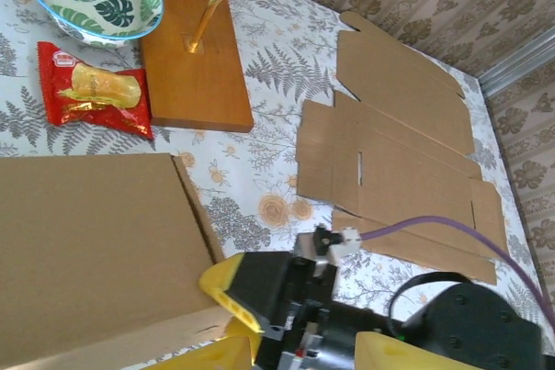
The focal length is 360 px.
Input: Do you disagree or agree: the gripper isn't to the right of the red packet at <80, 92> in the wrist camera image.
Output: disagree
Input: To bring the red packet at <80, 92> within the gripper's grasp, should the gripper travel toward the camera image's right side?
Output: no
